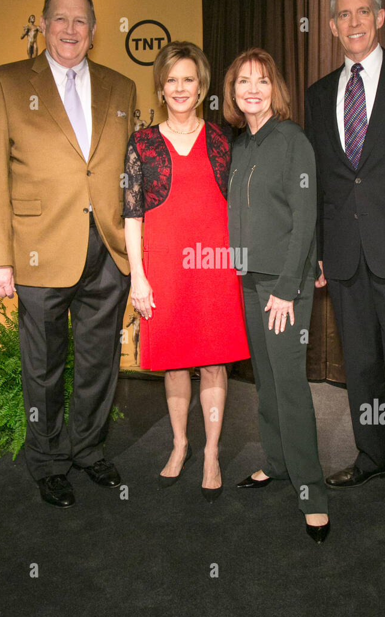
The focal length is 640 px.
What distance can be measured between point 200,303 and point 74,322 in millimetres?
611

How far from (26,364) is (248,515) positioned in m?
1.13

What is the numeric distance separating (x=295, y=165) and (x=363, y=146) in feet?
1.02

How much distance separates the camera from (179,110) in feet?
8.16

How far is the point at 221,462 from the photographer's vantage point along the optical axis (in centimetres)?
316

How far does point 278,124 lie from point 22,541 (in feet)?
6.09

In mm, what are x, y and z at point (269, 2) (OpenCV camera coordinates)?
(534, -2114, 4306)

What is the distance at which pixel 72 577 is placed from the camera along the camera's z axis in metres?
2.24

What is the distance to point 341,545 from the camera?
2.37 meters

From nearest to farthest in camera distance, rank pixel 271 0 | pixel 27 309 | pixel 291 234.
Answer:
1. pixel 291 234
2. pixel 27 309
3. pixel 271 0

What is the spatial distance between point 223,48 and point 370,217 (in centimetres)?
258

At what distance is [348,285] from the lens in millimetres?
2550

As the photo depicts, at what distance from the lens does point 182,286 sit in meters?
2.60

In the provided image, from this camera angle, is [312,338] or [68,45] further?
[312,338]

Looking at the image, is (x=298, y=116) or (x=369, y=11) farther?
(x=298, y=116)

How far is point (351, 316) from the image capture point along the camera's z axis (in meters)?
2.60

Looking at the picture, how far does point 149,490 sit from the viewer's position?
9.40 feet

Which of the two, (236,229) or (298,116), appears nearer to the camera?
(236,229)

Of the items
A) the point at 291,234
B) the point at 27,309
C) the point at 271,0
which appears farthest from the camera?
the point at 271,0

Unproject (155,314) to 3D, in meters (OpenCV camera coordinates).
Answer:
(-0.15, 0.02, 2.62)

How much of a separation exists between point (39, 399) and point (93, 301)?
18.9 inches

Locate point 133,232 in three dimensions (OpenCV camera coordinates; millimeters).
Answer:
(-237, -304, 2546)

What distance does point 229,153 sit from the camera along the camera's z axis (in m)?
2.59
